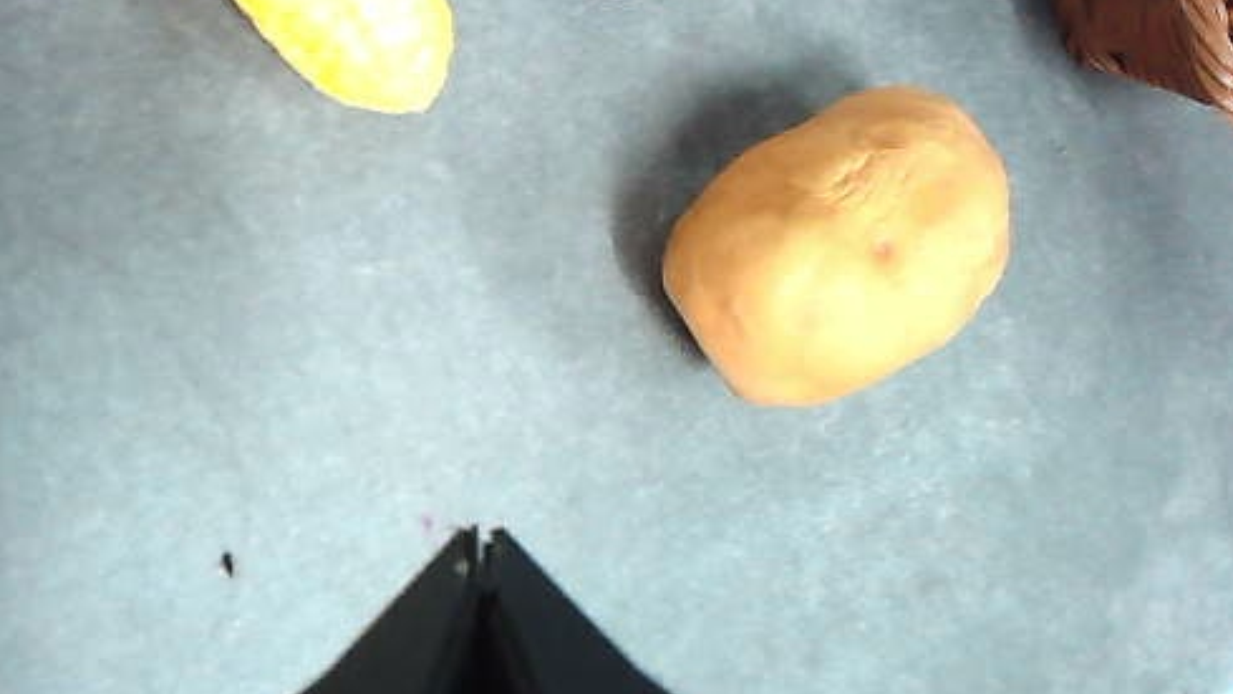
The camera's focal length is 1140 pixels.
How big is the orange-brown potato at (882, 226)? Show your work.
Physical span ≈ 8.1 cm
Opposite edges: (691, 332), (1001, 161)
Apparent span = √((1001 − 691)² + (332 − 161)²) = 354 px
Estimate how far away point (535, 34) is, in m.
0.263
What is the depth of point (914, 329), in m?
0.244
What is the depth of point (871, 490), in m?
0.308
